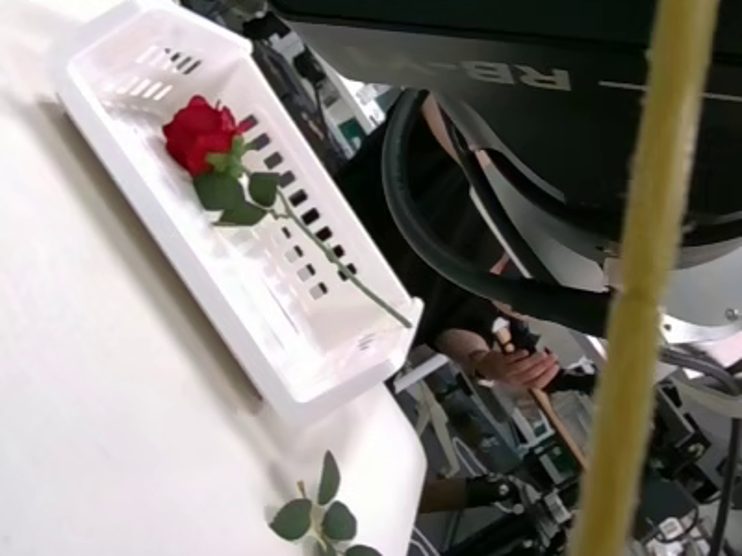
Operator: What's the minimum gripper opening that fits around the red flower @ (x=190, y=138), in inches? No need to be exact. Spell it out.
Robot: Three inches.
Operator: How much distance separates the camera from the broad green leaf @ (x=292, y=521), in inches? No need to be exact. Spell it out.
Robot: Twenty-one inches.
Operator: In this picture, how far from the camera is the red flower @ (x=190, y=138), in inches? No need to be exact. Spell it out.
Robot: Twenty-eight inches.
